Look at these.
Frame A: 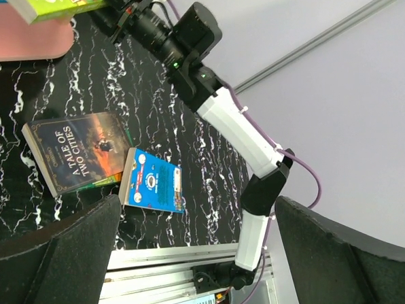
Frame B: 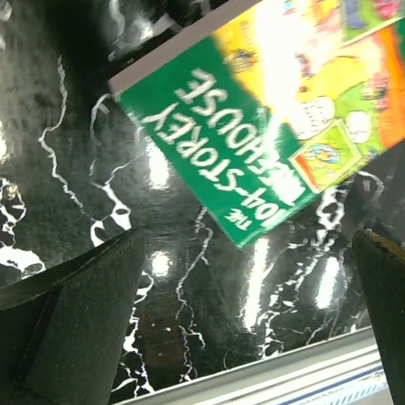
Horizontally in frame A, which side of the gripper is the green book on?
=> left
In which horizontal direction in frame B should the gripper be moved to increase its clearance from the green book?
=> left
